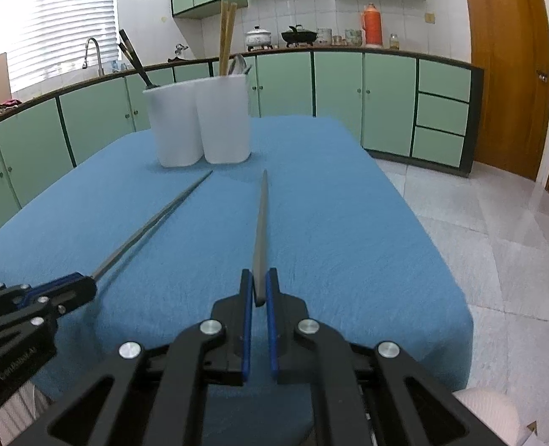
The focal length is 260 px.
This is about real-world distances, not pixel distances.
**Based on this photo, what's the distance between the spot at (409, 103) and the spot at (355, 335)?**
171.8 cm

**Based on this photo, what's the distance between the spot at (382, 328) and the spot at (56, 115)?**
166.1 cm

**Based on this photo, what's the distance between the spot at (240, 82) and the spot at (136, 266)?**
25.3 cm

**Would the spot at (136, 266) be farther from the viewpoint than the spot at (240, 82)?**
no

**Of the spot at (382, 328) and the spot at (409, 103), which is a longer way from the camera?**
the spot at (409, 103)

**The spot at (474, 144): more than 200 cm from the lens or not?**
no

**closer to camera: the spot at (56, 115) or the spot at (355, 335)?**
the spot at (355, 335)

